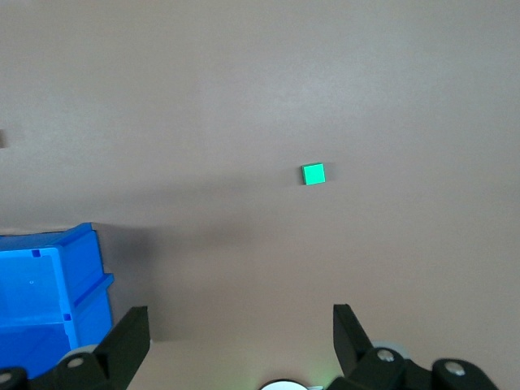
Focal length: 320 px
- If I poke the blue bin seen at <44, 321> on its left side, will it slide toward the centre of the photo?
- yes
- If this photo were rotated 180 degrees, would the blue bin seen at <44, 321> end up left of centre?
- no
